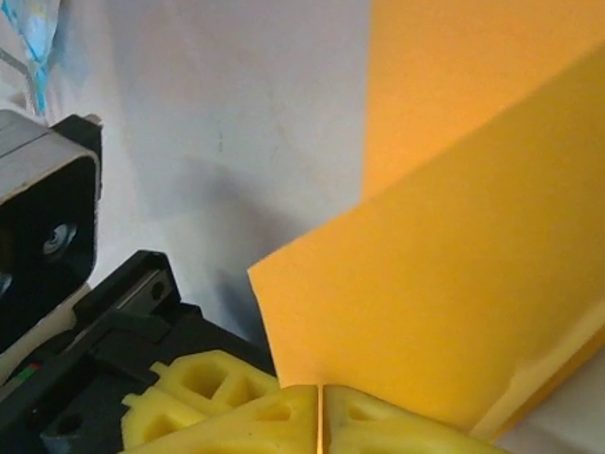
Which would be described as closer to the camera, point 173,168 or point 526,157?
point 526,157

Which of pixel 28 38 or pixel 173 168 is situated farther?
pixel 28 38

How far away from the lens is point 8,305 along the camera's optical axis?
0.121 metres

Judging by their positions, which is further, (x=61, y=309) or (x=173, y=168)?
(x=173, y=168)

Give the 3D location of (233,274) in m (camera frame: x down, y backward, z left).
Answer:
(0.017, -0.193, 0.024)

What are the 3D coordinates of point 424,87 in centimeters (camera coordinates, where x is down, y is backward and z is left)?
(-2.4, -9.4, -2.1)

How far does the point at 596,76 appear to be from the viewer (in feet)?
0.217

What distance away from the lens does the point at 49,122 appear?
1.585ft

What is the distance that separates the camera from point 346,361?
0.088m

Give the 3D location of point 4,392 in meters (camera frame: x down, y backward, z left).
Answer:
(0.042, -0.139, 0.075)

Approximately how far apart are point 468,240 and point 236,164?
0.105m

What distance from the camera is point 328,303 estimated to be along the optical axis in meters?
0.089

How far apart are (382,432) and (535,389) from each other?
26 mm

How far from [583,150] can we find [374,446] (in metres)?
0.047

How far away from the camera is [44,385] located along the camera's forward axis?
0.135 meters

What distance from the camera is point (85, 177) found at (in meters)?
0.123

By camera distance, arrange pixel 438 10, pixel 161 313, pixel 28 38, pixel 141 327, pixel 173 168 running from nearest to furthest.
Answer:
1. pixel 438 10
2. pixel 141 327
3. pixel 161 313
4. pixel 173 168
5. pixel 28 38

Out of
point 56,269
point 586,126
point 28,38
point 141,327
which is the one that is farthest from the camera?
point 28,38

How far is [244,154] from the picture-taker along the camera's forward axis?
0.162 m

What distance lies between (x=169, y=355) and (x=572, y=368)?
10.1 centimetres

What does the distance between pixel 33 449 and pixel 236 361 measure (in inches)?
2.04

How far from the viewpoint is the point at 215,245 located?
20.1cm
